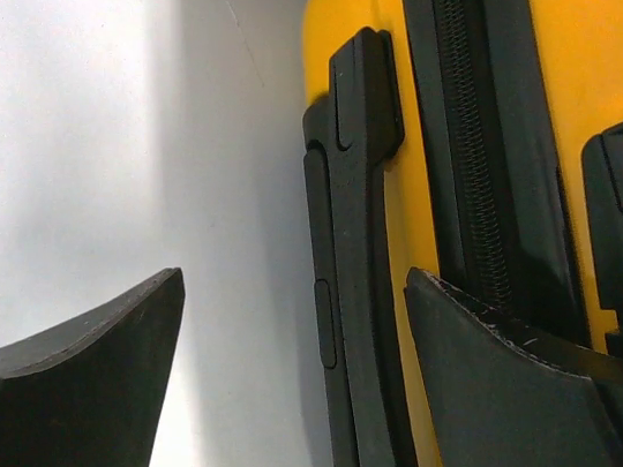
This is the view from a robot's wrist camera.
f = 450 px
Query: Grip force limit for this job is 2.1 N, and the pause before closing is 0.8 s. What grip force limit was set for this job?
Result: The grip force limit is 2.1 N.
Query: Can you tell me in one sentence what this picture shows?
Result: Two dark gripper fingers are reaching toward a black strip with a handle-like shape on the side of a bright yellow-orange case, next to a plain pale surface.
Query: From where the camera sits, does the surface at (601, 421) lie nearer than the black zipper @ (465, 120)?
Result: yes
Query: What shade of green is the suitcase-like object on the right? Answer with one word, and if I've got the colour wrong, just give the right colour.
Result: Yellow
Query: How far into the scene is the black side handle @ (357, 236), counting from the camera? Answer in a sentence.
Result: It's roughly 154 millimetres from the lens.
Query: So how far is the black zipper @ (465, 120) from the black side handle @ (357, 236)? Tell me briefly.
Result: Looks like 49 millimetres.
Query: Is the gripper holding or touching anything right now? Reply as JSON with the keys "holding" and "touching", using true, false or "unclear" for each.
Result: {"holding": false, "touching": "unclear"}
